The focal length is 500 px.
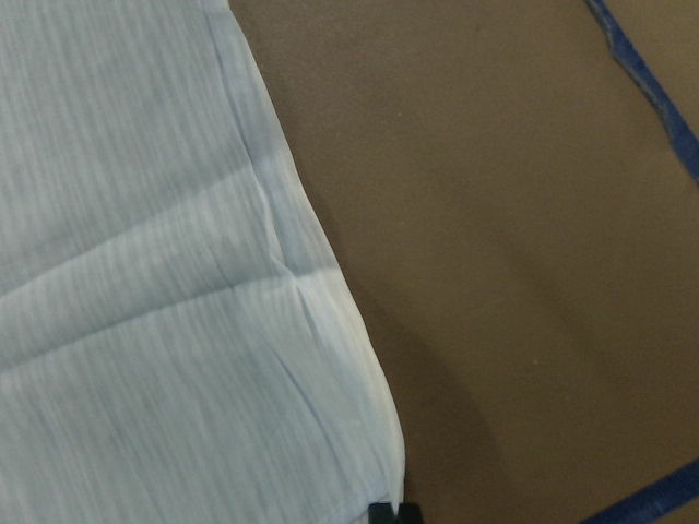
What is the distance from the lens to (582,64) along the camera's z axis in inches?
7.63

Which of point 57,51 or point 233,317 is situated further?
point 57,51

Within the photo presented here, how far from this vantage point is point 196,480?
0.565ft

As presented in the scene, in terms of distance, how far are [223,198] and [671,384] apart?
0.560 ft

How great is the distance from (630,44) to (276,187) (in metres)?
0.147

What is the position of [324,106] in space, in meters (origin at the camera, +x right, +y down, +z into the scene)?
(-0.010, -0.060, 0.195)

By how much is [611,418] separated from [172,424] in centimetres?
15.0

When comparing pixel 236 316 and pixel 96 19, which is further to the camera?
pixel 96 19

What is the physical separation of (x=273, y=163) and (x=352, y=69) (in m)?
0.049

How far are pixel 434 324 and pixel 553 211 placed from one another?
2.38 inches

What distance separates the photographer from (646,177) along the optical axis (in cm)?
18.5

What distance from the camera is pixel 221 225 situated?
0.186m

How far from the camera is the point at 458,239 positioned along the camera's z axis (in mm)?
184

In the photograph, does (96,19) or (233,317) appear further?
(96,19)

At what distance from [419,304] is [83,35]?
17.1 centimetres

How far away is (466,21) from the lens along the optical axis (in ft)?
0.654

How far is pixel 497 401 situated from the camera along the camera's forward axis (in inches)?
6.83

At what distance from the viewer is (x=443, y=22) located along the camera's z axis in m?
0.200

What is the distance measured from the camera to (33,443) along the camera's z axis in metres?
0.176

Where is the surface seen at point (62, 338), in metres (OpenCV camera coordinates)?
(-0.104, 0.028, 0.182)

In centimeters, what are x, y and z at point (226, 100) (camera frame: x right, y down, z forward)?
(-4.8, -6.2, 19.5)
